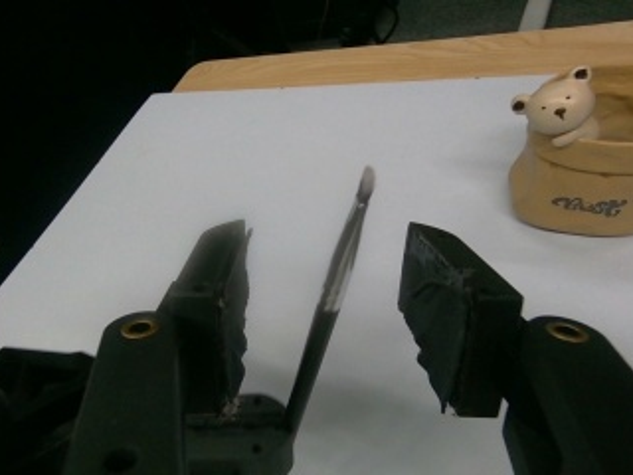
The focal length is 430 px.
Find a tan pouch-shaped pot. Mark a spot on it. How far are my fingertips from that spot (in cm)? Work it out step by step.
Where the fingertips would meet: at (316, 262), depth: about 11.2 cm
Tan pouch-shaped pot: at (592, 189), depth: about 22.8 cm
Forward = object depth - fingertip depth = 22.8 - 11.2 = 11.6 cm
Right of the fingertips: about 15.7 cm
Down from the fingertips: about -3.2 cm
Distance = sqrt(forward^2 + right^2 + down^2) = sqrt(11.6^2 + 15.7^2 + (-3.2)^2) = 19.8 cm
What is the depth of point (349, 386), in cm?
25.7
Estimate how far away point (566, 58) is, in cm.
38.3
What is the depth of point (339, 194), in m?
0.35
